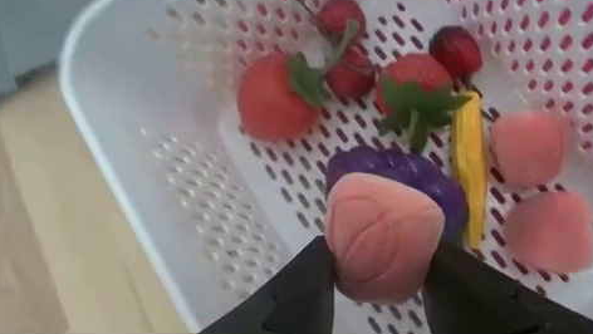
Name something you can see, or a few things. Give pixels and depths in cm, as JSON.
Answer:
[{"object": "pink fruit", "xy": [383, 239], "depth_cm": 8.9}, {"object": "white latticed tupperware", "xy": [123, 26], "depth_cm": 14.8}]

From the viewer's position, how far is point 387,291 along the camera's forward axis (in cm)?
9.3

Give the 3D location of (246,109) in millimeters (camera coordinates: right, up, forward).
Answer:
(-21, 25, 180)

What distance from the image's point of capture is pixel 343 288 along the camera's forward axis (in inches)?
3.73

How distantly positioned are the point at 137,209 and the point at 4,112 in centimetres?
19.2

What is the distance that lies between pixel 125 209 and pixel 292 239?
0.088 meters

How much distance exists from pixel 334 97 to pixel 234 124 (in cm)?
5.3

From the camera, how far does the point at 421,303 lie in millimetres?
171

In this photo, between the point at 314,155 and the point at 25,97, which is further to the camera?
the point at 25,97

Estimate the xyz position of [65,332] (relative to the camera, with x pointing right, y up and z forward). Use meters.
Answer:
(-0.120, -0.087, 0.223)

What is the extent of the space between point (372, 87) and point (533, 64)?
0.218 ft

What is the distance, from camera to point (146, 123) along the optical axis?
6.30 inches

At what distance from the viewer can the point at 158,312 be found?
0.691ft

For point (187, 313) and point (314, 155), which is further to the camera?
point (314, 155)

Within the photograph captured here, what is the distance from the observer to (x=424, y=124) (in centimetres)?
16.0

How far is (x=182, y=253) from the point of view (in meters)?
0.125

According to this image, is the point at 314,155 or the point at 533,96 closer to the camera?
the point at 533,96

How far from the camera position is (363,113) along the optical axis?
192mm
